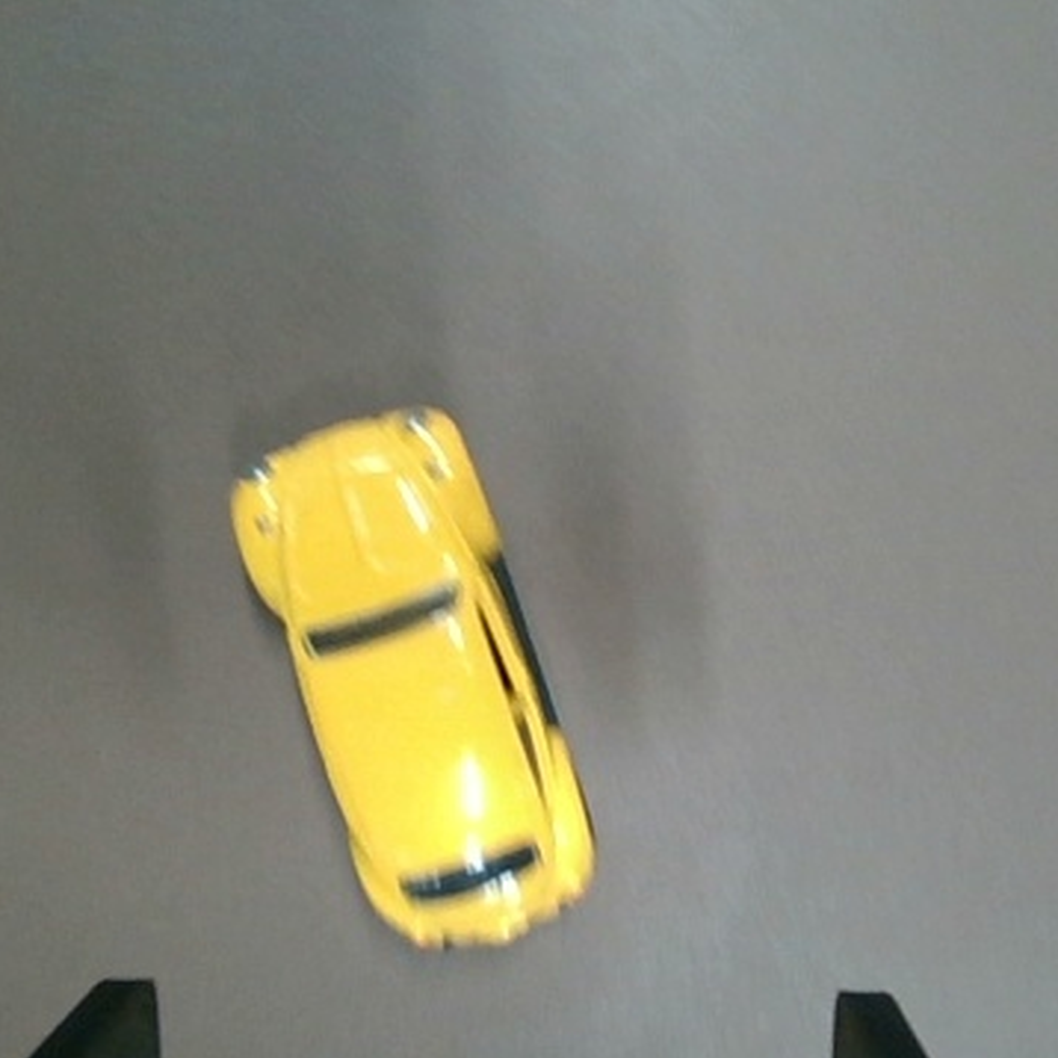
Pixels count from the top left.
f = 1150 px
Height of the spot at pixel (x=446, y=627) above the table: 33 mm.
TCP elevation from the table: 77 mm.
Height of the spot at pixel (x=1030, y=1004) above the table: 0 mm.
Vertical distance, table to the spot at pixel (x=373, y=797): 34 mm.
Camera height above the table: 235 mm.
